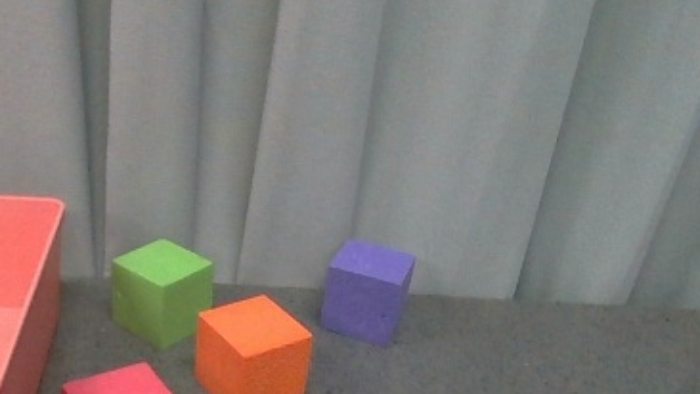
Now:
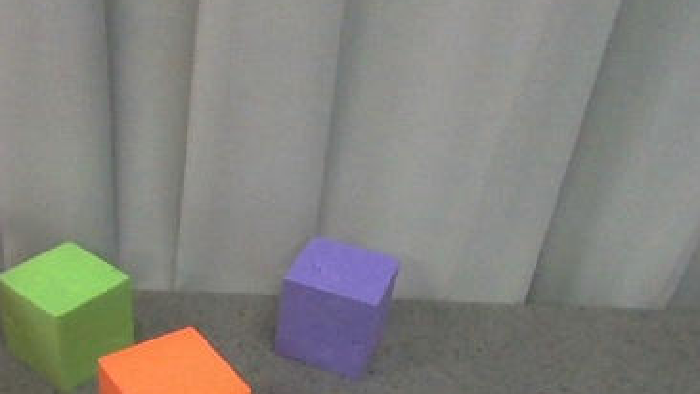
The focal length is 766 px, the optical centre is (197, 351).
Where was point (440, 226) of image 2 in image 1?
[446, 233]
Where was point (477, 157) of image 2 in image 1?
[474, 179]
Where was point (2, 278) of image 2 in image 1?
[117, 262]
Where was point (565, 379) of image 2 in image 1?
[545, 350]
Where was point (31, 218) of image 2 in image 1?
[130, 222]
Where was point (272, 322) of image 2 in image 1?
[317, 305]
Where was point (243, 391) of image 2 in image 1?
[308, 335]
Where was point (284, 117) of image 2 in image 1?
[329, 146]
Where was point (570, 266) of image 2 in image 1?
[549, 269]
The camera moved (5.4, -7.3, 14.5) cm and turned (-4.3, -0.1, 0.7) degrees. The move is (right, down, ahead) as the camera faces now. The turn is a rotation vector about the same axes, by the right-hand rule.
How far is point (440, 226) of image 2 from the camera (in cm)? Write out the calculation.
Same point in image 1: (446, 233)
Lens distortion: small
Corrected for the turn = (446, 233) rotated by (4.3, 0.1, -0.7) degrees = (449, 170)
Shift in y = 170 - 226 = -56 px
Pixels from centre = 170 - 351 = -181 px
Depth = (focal length · move down - pixels from centre · move ahead) / shift = (766 · (-7.3) - (-181) · 14.5) / (-56) = (-5591.8 - (-2624.5)) / (-56) = -2967.3 / (-56) = 53.0 cm
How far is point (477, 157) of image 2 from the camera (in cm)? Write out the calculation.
Same point in image 1: (474, 179)
Lens distortion: small
Corrected for the turn = (474, 179) rotated by (4.3, 0.1, -0.7) degrees = (479, 114)
Shift in y = 114 - 157 = -43 px
Pixels from centre = 114 - 351 = -237 px
Depth = (focal length · move down - pixels from centre · move ahead) / shift = (766 · (-7.3) - (-237) · 14.5) / (-43) = (-5591.8 - (-3436.5)) / (-43) = -2155.3 / (-43) = 50.1 cm
